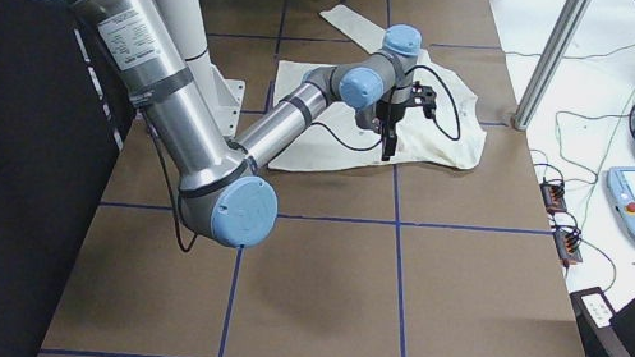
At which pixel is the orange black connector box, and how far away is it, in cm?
(552, 193), 138.0 cm
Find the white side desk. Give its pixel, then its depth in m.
(578, 119), 1.618 m
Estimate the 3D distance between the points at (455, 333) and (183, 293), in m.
0.64
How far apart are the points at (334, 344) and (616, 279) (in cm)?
79.0
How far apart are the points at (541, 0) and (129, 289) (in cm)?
206.2
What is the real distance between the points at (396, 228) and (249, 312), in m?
0.44
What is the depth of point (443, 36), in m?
1.72
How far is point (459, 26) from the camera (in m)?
1.77
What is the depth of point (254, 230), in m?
0.75
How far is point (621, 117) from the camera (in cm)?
162.0
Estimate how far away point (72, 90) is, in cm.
117.4
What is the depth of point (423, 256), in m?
1.18
